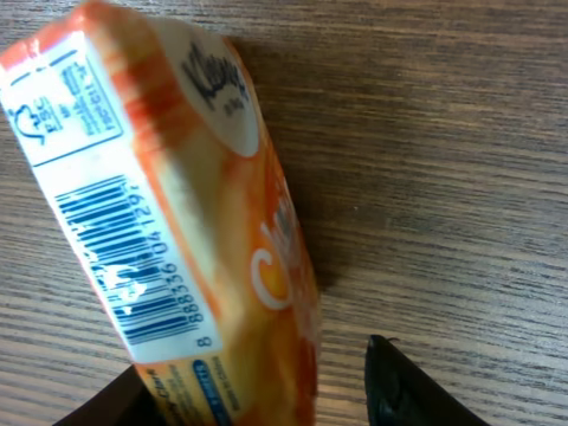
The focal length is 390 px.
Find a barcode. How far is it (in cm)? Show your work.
Pixel: (156, 307)
Endpoints: (95, 184), (171, 336)
Span in pixels = sqrt((171 - 95)**2 + (336 - 184)**2) = 170 px
Actual span ~ 2.5 cm
Depth = focal length * actual span / span in pixels = 390 * 2.5 / 170 = 5.7 cm
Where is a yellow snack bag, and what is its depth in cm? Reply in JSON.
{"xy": [122, 88], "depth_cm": 4.8}
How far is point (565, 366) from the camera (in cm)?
10.2
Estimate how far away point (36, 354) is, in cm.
15.1
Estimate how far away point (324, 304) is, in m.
0.112
